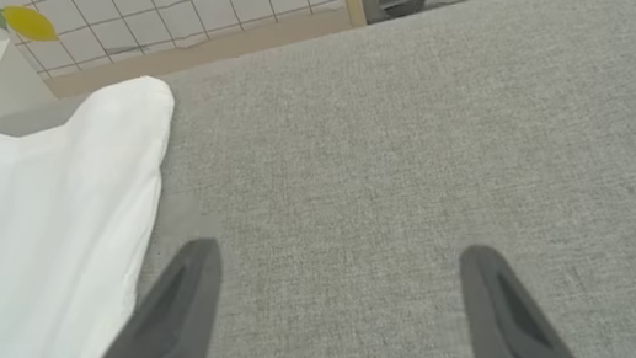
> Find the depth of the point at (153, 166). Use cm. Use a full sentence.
The point at (153, 166) sits 24.1 cm from the camera.
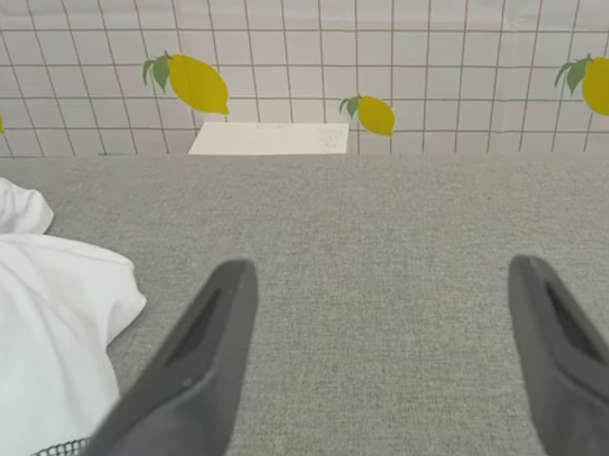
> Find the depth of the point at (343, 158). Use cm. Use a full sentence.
The point at (343, 158) sits 42.5 cm from the camera.
